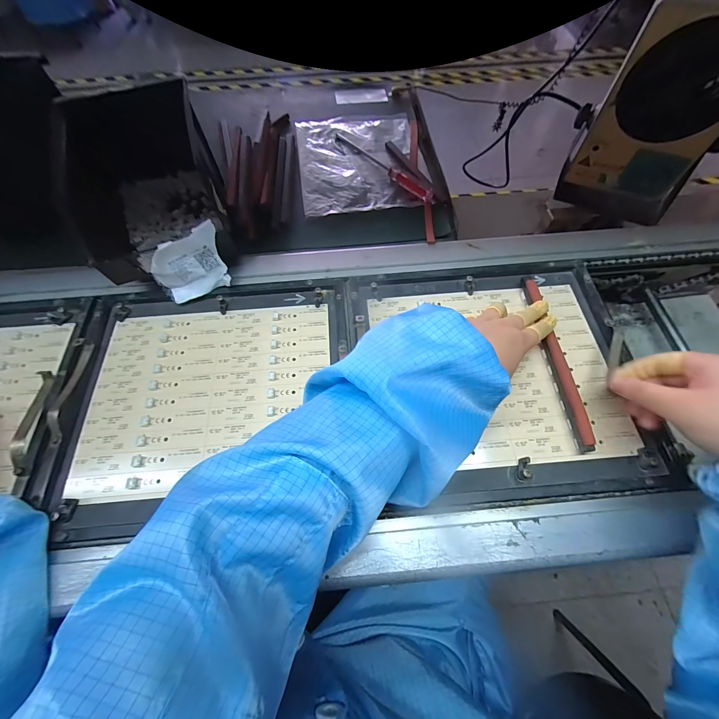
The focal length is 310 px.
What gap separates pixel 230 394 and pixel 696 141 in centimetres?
65.6

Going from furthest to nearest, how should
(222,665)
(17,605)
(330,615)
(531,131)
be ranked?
(531,131), (330,615), (17,605), (222,665)

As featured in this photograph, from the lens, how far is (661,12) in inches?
13.24

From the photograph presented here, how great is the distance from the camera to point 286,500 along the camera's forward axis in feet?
0.56

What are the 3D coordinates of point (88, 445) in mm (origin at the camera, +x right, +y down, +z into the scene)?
(-281, 89, 321)

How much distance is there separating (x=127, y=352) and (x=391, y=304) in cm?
32.2

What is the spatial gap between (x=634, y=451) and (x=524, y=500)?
0.13 metres

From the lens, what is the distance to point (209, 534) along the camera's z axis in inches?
6.09

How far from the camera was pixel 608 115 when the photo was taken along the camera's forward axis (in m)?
0.41

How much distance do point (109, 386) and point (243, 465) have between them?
273 millimetres

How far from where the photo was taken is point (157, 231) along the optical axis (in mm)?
429

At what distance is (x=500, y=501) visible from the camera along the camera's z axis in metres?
0.29

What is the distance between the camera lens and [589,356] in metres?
0.36

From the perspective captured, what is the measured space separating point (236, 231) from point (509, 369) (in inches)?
15.01

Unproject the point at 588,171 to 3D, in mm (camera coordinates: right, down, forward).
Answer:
(356, -293, 483)

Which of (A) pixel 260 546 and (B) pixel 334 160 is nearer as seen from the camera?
(A) pixel 260 546

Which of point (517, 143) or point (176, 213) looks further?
point (517, 143)

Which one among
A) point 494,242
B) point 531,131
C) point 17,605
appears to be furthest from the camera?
point 531,131

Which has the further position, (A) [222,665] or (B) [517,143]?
(B) [517,143]

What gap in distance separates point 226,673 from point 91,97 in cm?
56.3

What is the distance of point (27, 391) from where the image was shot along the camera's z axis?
36.5 cm

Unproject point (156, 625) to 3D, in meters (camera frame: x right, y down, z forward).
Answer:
(-0.088, 0.116, 0.134)

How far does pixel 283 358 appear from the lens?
359 mm
